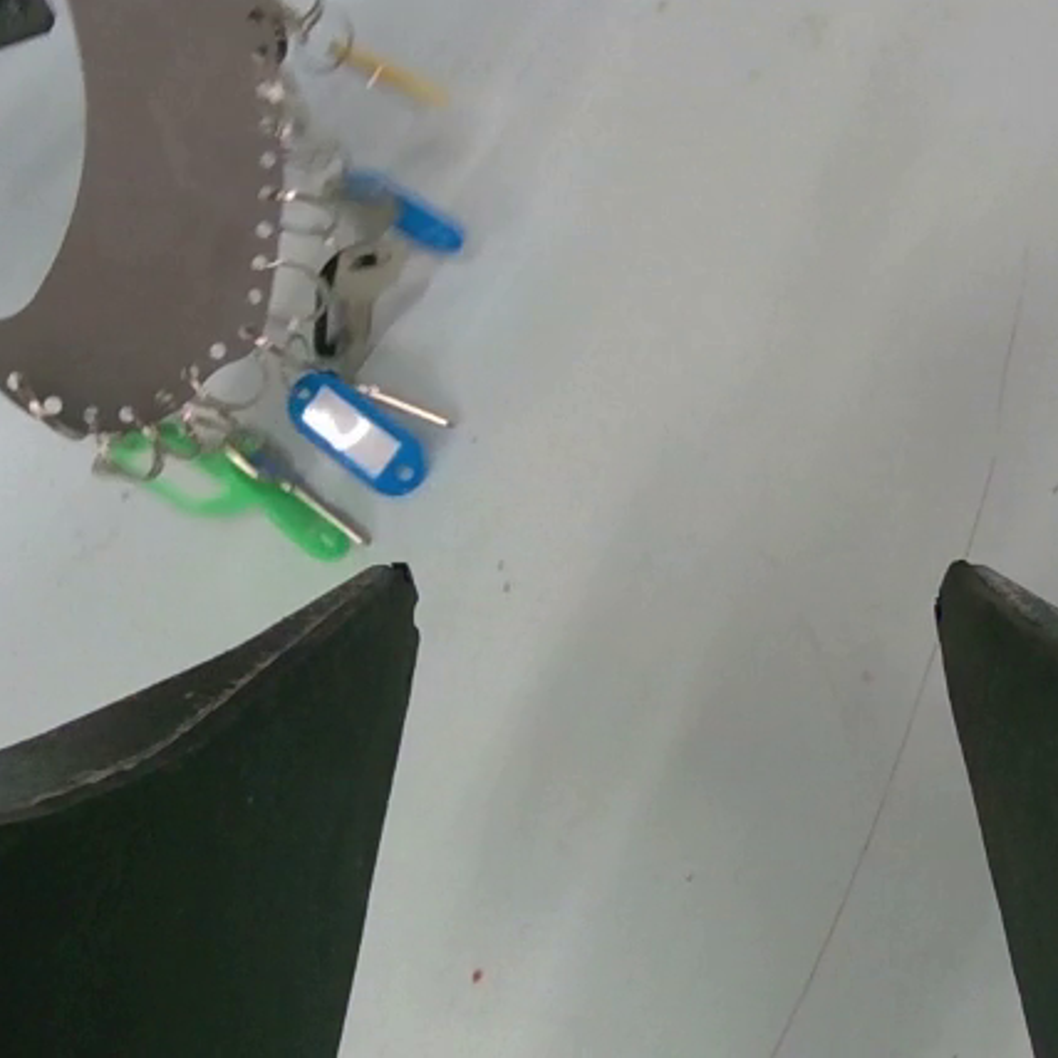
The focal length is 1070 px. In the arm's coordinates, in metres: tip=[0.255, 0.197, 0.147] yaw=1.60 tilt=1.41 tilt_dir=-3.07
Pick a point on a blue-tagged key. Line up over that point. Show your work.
Blue-tagged key: at (358, 429)
Spot straight below the gripper: (830, 800)
Offset right in the picture ≈ -0.139 m
Offset up in the picture ≈ 0.119 m
Picture right, in the arm's axes = (cos(yaw), sin(yaw)) = (cos(1.60), sin(1.60)) = (-0.029, 1.000)
Picture up, in the arm's axes = (-sin(yaw), cos(yaw)) = (-1.000, -0.029)
Move = offset right × picture right + offset up × picture up = -0.139 × (-0.029, 1.000) + 0.119 × (-1.000, -0.029) = (-0.115, -0.142) m
Goal = tip + move = (0.255, 0.197) + (-0.115, -0.142) = (0.140, 0.055) m
Distance to move = √((-0.115)² + (-0.142)²) = 0.183 m
Lined up before the move (within 0.02 m)? 0.183 ≥ 0.02, so no
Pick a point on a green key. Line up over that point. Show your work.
Green key: at (224, 467)
Spot straight below the gripper: (830, 800)
Offset right in the picture ≈ -0.180 m
Offset up in the picture ≈ 0.107 m
Picture right, in the arm's axes = (cos(yaw), sin(yaw)) = (cos(1.60), sin(1.60)) = (-0.029, 1.000)
Picture up, in the arm's axes = (-sin(yaw), cos(yaw)) = (-1.000, -0.029)
Move = offset right × picture right + offset up × picture up = -0.180 × (-0.029, 1.000) + 0.107 × (-1.000, -0.029) = (-0.102, -0.183) m
Goal = tip + move = (0.255, 0.197) + (-0.102, -0.183) = (0.153, 0.014) m
Distance to move = √((-0.102)² + (-0.183)²) = 0.210 m
Lined up before the move (within 0.02 m)? 0.210 ≥ 0.02, so no
